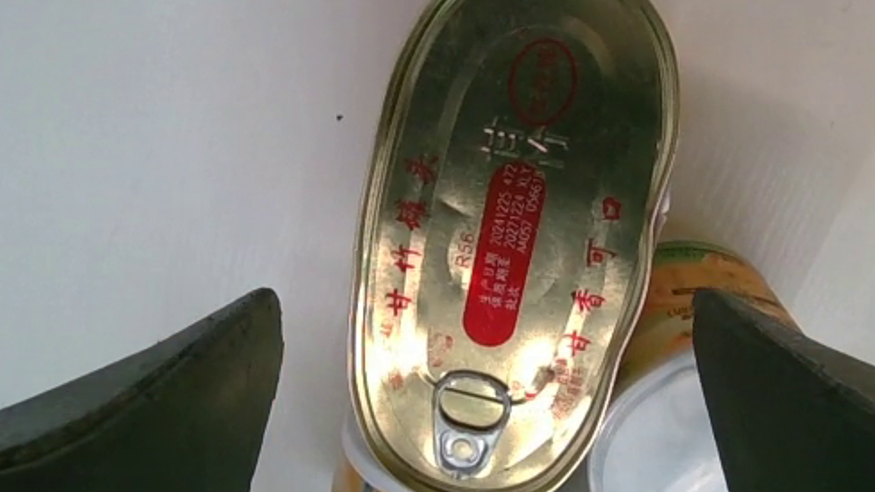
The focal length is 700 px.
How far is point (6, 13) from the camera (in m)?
0.249
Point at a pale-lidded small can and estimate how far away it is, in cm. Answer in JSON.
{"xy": [659, 487], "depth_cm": 18.7}
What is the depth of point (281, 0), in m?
0.239
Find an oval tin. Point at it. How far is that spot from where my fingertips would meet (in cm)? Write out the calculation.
Where the fingertips would meet: at (485, 306), depth ≈ 14.9 cm
Oval tin: at (528, 136), depth ≈ 16.3 cm
Ahead = object depth - fingertip depth = 16.3 - 14.9 = 1.4 cm
Right of the fingertips ≈ 1.0 cm
Down from the fingertips ≈ -3.8 cm
Straight-line distance = √(ahead² + right² + down²) = √(1.4² + 1.0² + (-3.8)²) = 4.2 cm
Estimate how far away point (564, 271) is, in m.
0.173
